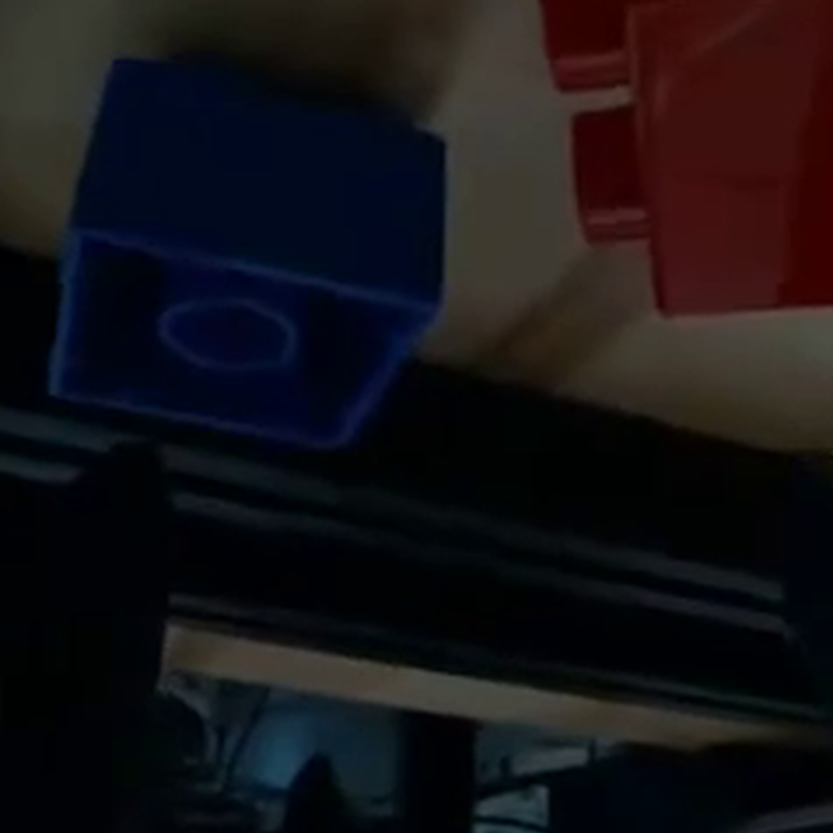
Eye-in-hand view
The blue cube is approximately 3.1cm in width.
